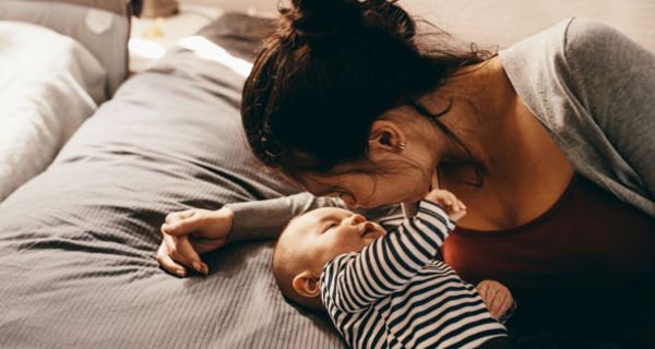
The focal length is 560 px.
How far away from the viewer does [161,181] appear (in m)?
1.12

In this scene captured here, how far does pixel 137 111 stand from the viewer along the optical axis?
1.37 meters

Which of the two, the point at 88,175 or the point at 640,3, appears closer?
the point at 88,175

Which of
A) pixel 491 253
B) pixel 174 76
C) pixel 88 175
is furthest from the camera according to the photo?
pixel 174 76

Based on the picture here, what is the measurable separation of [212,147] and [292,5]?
54 cm

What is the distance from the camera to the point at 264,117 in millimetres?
751

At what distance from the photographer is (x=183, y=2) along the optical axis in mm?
2316

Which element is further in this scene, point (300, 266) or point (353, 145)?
point (300, 266)

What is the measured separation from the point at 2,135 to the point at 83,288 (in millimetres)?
588

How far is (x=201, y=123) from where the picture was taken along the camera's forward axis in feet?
4.32

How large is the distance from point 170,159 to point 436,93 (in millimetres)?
621

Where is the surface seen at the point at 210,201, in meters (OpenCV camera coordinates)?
(-0.23, 0.05, 1.12)

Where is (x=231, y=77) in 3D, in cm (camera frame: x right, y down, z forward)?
(-26, -26, 152)

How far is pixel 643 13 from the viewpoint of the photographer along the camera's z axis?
1621 mm

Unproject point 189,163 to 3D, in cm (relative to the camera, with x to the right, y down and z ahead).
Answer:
(-29, -2, 118)

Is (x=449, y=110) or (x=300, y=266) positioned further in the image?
(x=300, y=266)

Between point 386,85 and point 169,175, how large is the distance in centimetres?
58

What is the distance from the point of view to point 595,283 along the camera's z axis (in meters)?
0.83

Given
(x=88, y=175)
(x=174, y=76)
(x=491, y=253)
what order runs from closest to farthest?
(x=491, y=253) < (x=88, y=175) < (x=174, y=76)

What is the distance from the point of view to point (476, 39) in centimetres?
186

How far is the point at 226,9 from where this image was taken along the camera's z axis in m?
2.28

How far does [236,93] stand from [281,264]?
24.6 inches

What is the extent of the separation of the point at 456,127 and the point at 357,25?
23 cm
